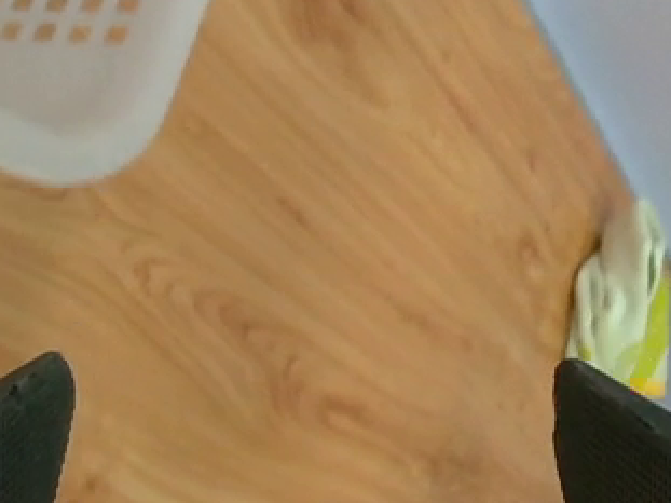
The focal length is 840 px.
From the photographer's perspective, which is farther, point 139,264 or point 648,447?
point 139,264

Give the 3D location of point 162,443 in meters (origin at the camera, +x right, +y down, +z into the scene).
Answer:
(-0.079, 0.088, 0.383)

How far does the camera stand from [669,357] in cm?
100.1

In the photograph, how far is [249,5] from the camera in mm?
413

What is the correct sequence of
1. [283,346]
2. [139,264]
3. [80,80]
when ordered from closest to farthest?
[80,80]
[139,264]
[283,346]

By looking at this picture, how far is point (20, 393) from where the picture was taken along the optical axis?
0.120m

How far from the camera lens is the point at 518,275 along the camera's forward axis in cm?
66.6

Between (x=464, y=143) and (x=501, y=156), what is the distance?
0.055m

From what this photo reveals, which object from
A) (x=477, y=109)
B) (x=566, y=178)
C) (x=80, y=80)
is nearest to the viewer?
(x=80, y=80)

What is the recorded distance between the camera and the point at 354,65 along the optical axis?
48.2cm

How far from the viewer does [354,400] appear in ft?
1.637

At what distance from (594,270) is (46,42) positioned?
1.967 ft

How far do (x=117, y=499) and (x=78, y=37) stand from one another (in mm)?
210

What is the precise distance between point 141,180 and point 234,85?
2.90 inches

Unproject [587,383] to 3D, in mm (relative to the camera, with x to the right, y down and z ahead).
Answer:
(39, 20, 130)

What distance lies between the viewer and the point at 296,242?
451 mm

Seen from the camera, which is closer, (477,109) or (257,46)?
(257,46)

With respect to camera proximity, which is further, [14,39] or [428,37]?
[428,37]

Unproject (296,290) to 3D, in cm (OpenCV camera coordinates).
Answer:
(-2.1, 2.1, 45.3)

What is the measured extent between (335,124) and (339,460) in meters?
0.195

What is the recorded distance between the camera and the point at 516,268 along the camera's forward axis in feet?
2.173

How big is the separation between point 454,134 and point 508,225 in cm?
10.8

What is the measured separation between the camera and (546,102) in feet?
2.262
